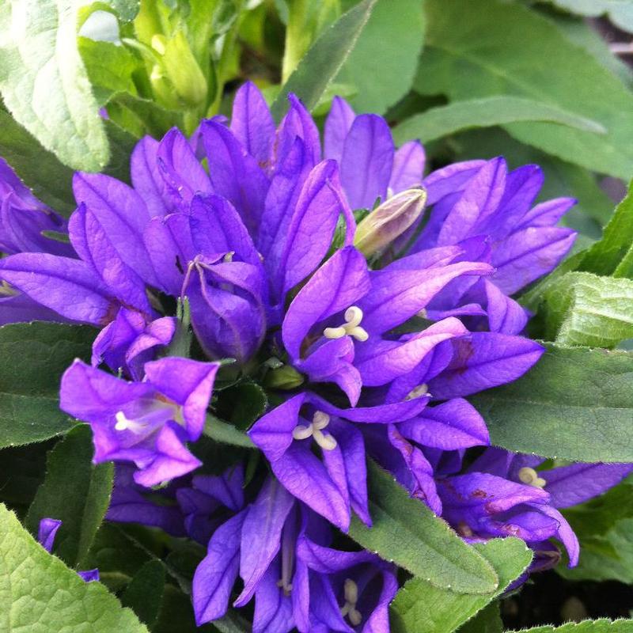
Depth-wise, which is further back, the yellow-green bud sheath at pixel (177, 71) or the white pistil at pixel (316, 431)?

The yellow-green bud sheath is farther.

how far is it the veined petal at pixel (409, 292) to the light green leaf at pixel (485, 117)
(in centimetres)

11.7 cm or so.

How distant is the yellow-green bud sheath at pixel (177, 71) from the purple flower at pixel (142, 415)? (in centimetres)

Best guess: 9.7 cm.

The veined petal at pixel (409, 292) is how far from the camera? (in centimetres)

The depth is 23.6 cm.

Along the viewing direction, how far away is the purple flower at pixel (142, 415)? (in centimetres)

I'd estimate 21.8 cm.

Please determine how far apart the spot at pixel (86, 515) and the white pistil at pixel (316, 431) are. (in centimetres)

I'd say 4.8 cm.

